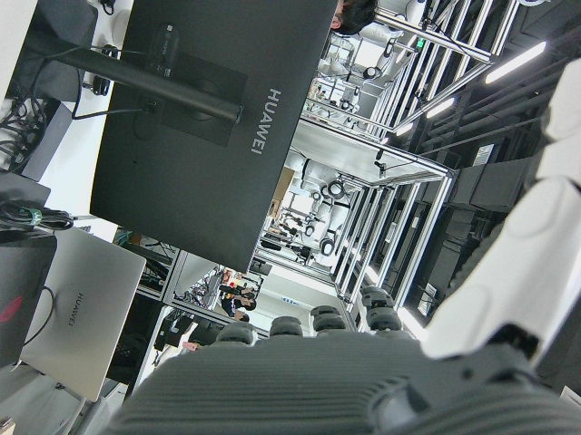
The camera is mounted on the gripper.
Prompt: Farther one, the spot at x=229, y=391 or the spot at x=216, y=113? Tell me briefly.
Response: That's the spot at x=216, y=113.

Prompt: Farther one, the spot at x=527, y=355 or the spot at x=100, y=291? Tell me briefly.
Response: That's the spot at x=100, y=291.

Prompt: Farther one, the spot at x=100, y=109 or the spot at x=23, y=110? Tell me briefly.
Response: That's the spot at x=100, y=109.

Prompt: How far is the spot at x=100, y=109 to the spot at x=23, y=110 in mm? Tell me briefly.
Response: My estimate is 216 mm.

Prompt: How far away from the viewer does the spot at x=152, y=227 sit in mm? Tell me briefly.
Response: I'd say 759 mm.

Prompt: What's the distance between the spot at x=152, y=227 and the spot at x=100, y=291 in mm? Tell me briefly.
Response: approx 208 mm

